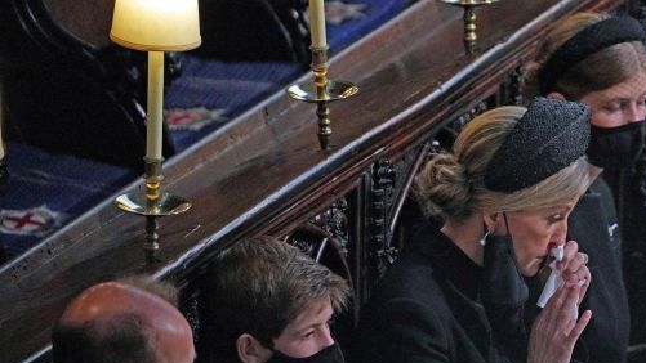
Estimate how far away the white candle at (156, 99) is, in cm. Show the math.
Endpoints: (156, 52), (153, 160)
Actual span ≈ 21.8 cm
Span in pixels = √((156 - 153)² + (160 - 52)²) = 108 px
Focal length ≈ 4500 px
Distance from the camera = focal length · actual span / span in pixels = 4500 · 21.8 / 108 = 908.3 cm
